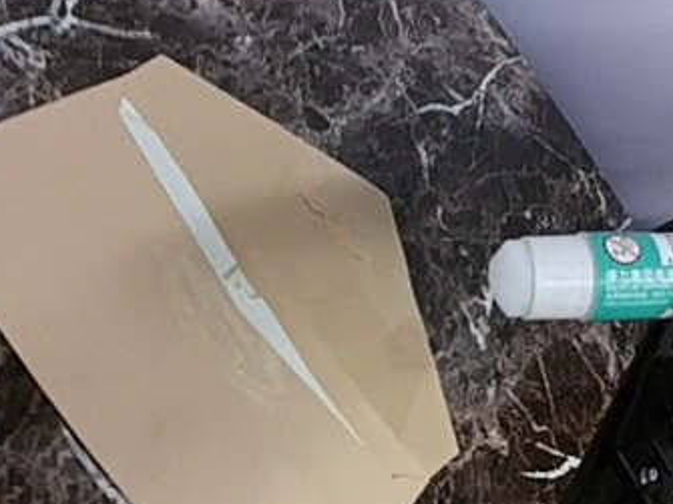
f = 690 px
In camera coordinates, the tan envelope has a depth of 24.8 centimetres.
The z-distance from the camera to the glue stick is 16.4 centimetres.
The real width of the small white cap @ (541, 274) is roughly 2.6 centimetres.
